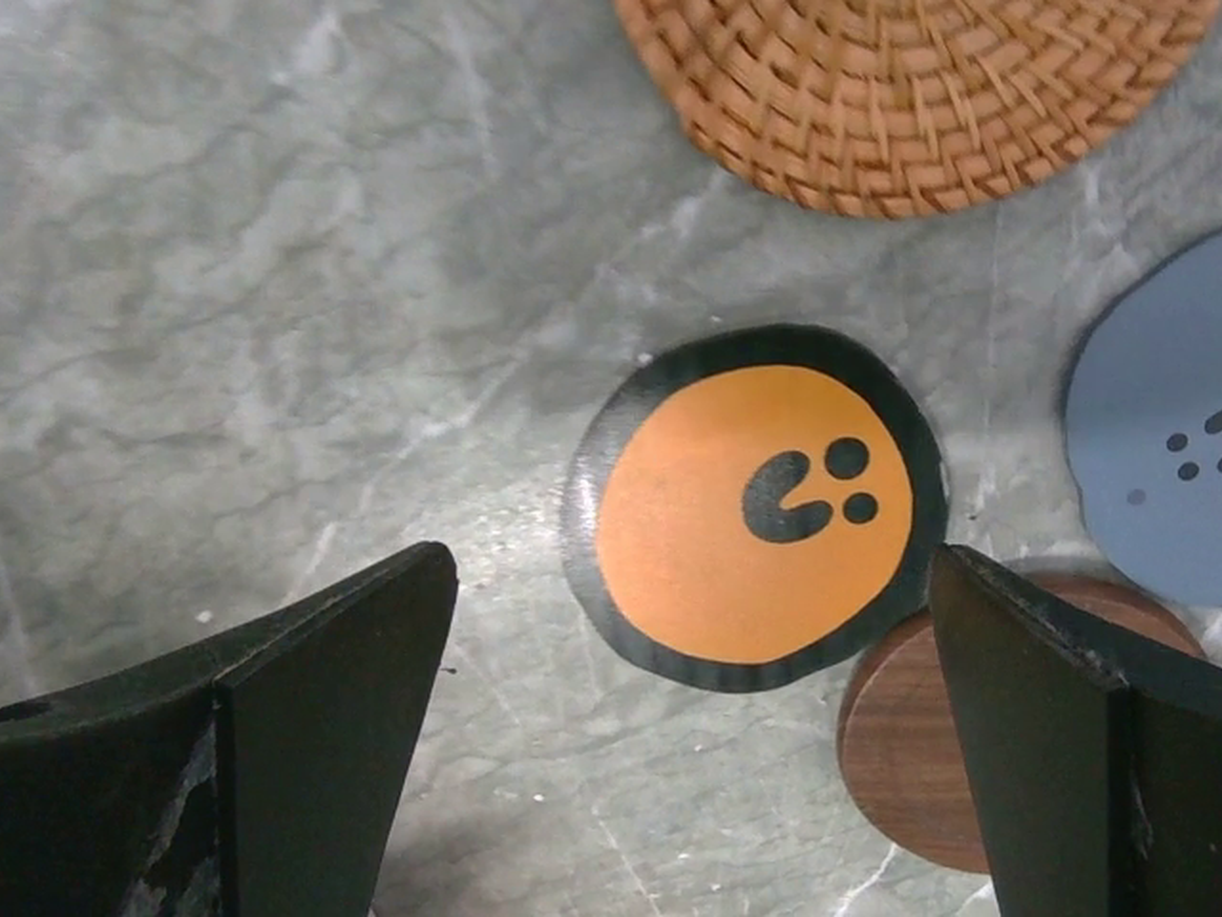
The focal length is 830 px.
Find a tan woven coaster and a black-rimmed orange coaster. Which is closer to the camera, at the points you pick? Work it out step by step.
Tan woven coaster: pixel (883, 106), depth ≈ 14.4 cm
Black-rimmed orange coaster: pixel (755, 514), depth ≈ 18.2 cm
Depths: 14.4 < 18.2
Closer: tan woven coaster
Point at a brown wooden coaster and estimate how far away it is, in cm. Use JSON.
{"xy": [900, 755], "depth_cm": 20.3}
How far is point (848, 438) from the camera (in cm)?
17.3
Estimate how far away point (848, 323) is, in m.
0.165
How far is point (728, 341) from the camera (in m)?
0.167
